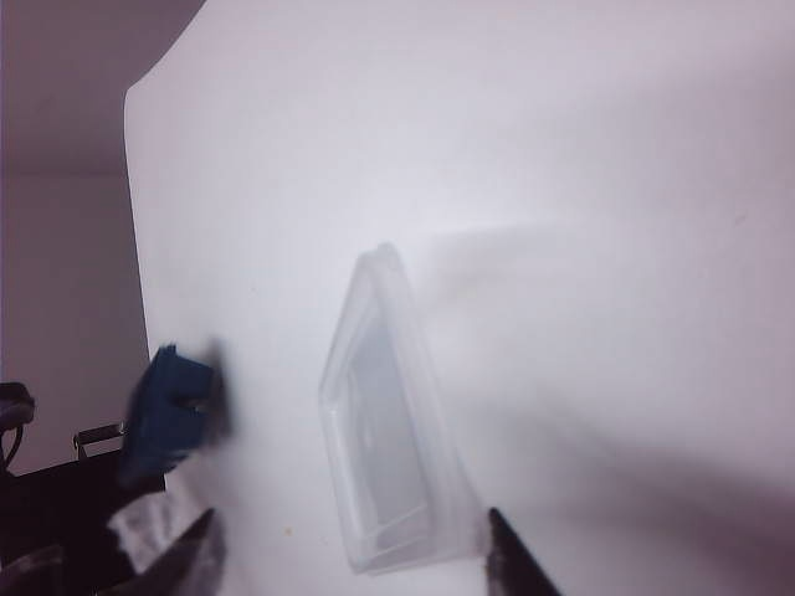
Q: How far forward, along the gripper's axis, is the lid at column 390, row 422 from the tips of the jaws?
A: About 8 centimeters.
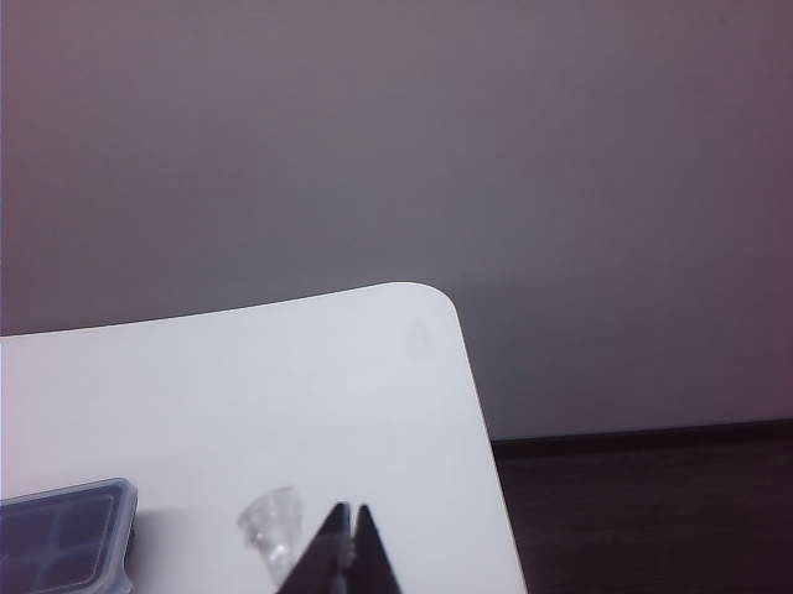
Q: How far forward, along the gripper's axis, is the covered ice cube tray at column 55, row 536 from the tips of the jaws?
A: About 12 centimeters.
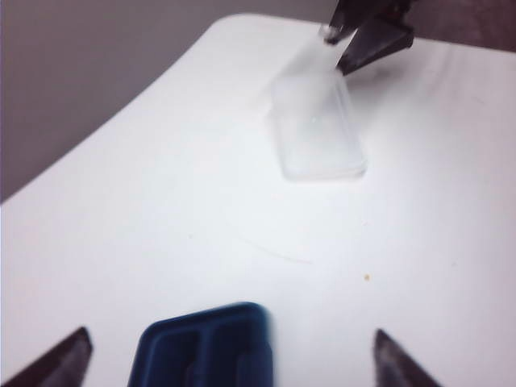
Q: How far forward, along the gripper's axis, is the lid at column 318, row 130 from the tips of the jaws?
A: About 26 centimeters.
